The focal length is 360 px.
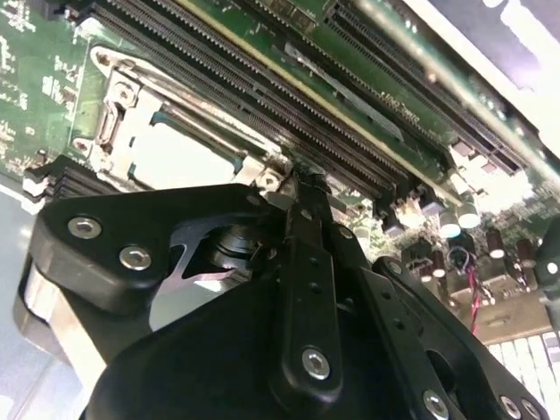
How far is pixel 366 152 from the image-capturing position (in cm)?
14.3

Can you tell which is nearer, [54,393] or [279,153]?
[279,153]

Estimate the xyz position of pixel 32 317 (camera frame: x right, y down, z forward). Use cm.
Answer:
(-5.4, 2.3, 7.6)

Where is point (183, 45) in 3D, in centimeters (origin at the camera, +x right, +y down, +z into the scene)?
(-3.4, -5.8, 12.3)

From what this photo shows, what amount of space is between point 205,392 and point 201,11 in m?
0.081

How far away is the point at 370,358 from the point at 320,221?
0.054 m

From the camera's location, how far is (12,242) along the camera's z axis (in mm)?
194

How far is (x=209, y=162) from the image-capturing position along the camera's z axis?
0.155 meters

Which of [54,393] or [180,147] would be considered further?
[54,393]

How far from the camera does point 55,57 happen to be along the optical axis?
13.9 cm

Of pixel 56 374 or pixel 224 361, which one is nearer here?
pixel 224 361

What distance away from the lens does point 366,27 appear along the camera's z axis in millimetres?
101

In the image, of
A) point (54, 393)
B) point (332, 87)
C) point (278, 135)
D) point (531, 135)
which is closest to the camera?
point (531, 135)

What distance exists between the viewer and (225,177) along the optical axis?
0.528 ft

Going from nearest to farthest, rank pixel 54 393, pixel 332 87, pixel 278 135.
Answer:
pixel 332 87, pixel 278 135, pixel 54 393

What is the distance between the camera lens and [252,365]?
6.4 centimetres

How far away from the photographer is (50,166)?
0.176 m

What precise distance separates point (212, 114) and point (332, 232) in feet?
0.224

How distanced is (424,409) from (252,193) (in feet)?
0.263

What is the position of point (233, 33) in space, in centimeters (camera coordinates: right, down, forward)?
(-1.1, -4.3, 8.6)

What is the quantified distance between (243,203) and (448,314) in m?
0.070

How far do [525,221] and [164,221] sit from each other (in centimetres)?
15.5

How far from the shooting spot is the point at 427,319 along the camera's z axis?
0.099 metres
